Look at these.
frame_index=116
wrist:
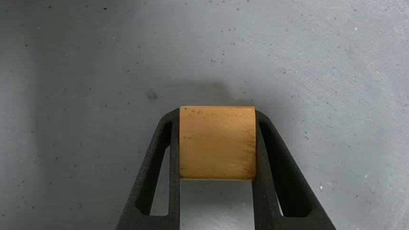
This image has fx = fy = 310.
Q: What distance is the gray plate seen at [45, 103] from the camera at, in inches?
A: 5.1 inches.
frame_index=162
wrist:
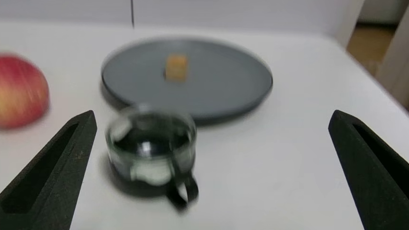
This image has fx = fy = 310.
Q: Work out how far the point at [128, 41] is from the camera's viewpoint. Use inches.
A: 21.8 inches.
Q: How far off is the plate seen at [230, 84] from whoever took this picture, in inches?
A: 16.9 inches.
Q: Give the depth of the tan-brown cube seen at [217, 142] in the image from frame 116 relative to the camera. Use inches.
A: 4.7 inches.
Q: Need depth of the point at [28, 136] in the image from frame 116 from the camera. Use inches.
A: 5.0 inches.
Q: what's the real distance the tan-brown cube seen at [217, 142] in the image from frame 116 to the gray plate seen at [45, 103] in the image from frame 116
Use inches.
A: 3.0 inches.
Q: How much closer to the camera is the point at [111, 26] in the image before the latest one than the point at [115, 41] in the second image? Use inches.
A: 16.4 inches.
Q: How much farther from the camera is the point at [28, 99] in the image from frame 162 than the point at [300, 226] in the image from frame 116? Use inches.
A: 8.8 inches.
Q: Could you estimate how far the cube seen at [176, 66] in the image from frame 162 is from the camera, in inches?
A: 16.5 inches.
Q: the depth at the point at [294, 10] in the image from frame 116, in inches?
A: 5.7 inches.
